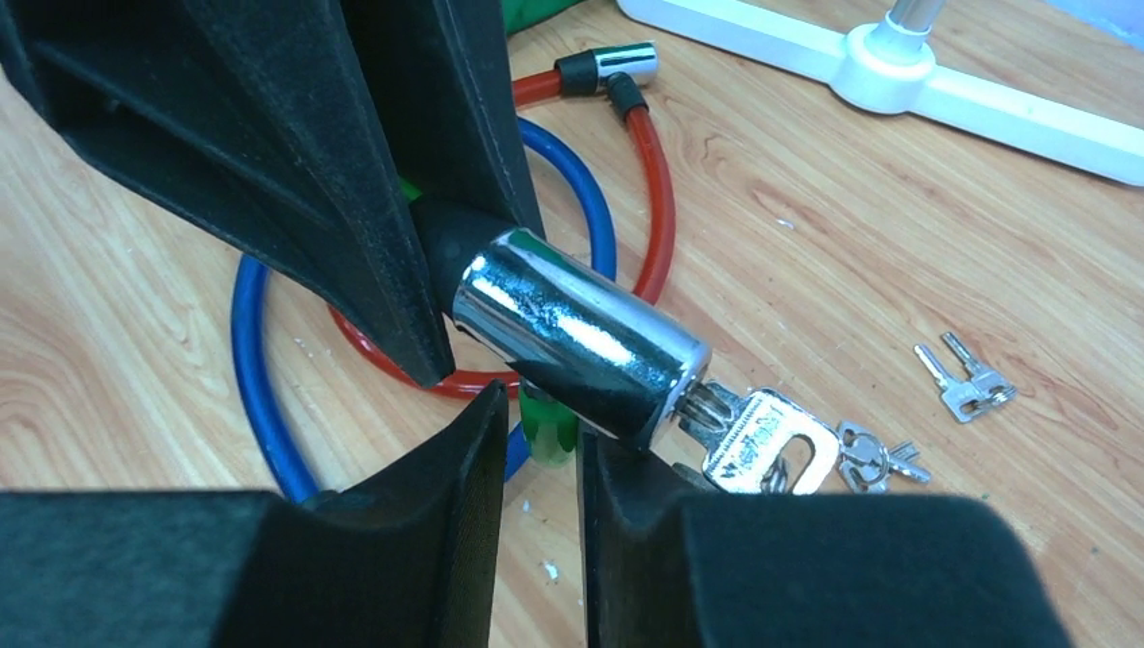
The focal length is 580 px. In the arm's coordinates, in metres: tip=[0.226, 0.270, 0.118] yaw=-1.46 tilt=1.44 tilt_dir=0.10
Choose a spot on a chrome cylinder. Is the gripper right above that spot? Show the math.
Chrome cylinder: at (574, 331)
Going straight down, the gripper lands at: (543, 396)
Error right in the picture ≈ 0.002 m
Error up in the picture ≈ -0.017 m (as if seen from straight overhead; perspective puts the point's pixel above the landing spot)
Picture right, in the arm's axes = (cos(yaw), sin(yaw)) = (cos(-1.46), sin(-1.46)) = (0.111, -0.994)
Picture up, in the arm's axes = (-sin(yaw), cos(yaw)) = (0.994, 0.111)
Move = error right × picture right + error up × picture up = 0.002 × (0.111, -0.994) + (-0.017) × (0.994, 0.111) = (-0.017, -0.004) m
Target = tip + move = (0.226, 0.270) + (-0.017, -0.004) = (0.209, 0.266) m
Distance to move = √((-0.017)² + (-0.004)²) = 0.017 m
Lined up (within 0.02 m)? 0.017 < 0.02, so yes
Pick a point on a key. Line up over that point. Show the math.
Key: at (745, 425)
Going straight down, the gripper lands at: (543, 396)
Error right in the picture ≈ 0.029 m
Error up in the picture ≈ -0.028 m
Picture right, in the arm's axes = (cos(yaw), sin(yaw)) = (cos(-1.46), sin(-1.46)) = (0.111, -0.994)
Picture up, in the arm's axes = (-sin(yaw), cos(yaw)) = (0.994, 0.111)
Move = error right × picture right + error up × picture up = 0.029 × (0.111, -0.994) + (-0.028) × (0.994, 0.111) = (-0.025, -0.032) m
Target = tip + move = (0.226, 0.270) + (-0.025, -0.032) = (0.201, 0.238) m
Distance to move = √((-0.025)² + (-0.032)²) = 0.041 m
Lined up already (within 0.02 m)? 0.041 ≥ 0.02, so no
